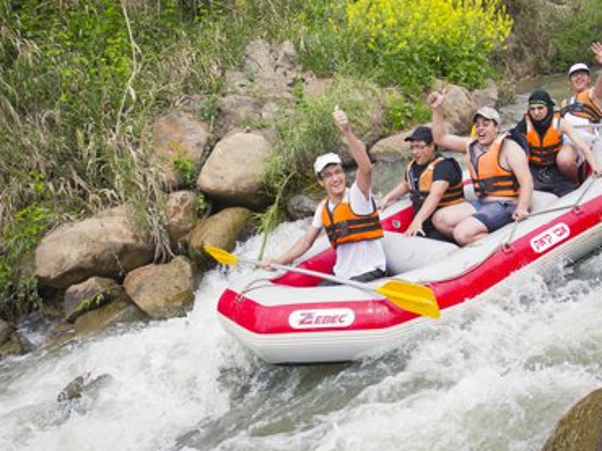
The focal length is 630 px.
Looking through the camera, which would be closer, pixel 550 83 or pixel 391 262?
pixel 391 262

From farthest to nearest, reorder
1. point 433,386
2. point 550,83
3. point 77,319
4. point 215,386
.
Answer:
1. point 550,83
2. point 77,319
3. point 215,386
4. point 433,386

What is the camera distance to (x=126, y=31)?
6.44m

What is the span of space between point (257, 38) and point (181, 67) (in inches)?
48.4

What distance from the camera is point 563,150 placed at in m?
4.97

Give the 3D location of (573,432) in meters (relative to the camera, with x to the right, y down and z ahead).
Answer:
(0.93, 0.71, 2.09)

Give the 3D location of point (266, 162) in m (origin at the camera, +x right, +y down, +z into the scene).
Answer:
(-0.31, -0.57, 5.62)

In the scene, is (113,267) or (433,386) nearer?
(433,386)

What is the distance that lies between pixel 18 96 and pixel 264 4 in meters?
3.06

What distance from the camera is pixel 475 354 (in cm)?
340

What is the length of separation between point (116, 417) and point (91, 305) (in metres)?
1.49

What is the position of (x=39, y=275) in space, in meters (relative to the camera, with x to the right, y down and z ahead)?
(-2.05, 0.40, 5.05)

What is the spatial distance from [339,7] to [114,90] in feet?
10.8

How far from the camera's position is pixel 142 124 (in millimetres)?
5698

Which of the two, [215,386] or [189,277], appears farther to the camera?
[189,277]

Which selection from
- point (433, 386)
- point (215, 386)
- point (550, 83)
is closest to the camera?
point (433, 386)

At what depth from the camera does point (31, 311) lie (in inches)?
205

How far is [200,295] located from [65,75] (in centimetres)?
240

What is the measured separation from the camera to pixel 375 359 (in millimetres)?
3582

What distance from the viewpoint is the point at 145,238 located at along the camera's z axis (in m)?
5.22

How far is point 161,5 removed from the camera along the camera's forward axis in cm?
694

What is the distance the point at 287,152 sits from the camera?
566 centimetres

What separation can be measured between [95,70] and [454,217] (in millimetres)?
3679
